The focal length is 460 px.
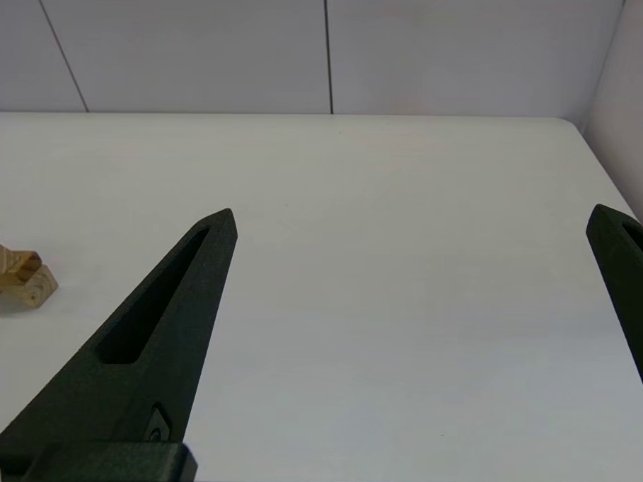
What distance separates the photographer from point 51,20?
2.207 feet

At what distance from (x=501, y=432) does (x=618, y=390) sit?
3.74 inches

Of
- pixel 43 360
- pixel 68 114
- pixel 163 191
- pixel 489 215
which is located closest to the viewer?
pixel 43 360

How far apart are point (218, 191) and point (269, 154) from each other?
0.099 m

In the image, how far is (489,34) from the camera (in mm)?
594

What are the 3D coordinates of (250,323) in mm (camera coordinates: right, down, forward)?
(-58, 68, 385)

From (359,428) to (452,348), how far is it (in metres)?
0.096

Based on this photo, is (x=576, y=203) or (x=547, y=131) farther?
(x=547, y=131)

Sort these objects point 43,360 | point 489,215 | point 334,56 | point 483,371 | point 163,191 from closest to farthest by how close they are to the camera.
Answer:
point 483,371 < point 43,360 < point 489,215 < point 163,191 < point 334,56

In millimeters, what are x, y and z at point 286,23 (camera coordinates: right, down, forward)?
(-46, -295, 626)

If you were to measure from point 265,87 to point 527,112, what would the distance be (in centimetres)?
39.3

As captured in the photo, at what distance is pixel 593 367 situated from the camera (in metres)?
0.317

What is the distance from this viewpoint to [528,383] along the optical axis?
0.313 m

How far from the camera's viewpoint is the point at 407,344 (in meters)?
0.352

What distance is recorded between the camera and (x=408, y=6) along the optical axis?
0.586 meters

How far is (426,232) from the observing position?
1.505 ft

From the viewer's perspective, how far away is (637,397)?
295mm

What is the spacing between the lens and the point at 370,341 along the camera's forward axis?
35.7 cm

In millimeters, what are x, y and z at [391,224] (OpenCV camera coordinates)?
(74, -17, 474)

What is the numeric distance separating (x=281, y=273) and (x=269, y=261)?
23mm

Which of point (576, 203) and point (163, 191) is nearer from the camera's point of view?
point (576, 203)

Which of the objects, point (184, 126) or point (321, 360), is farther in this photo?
point (184, 126)

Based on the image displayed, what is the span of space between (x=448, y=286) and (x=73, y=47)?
0.639 metres
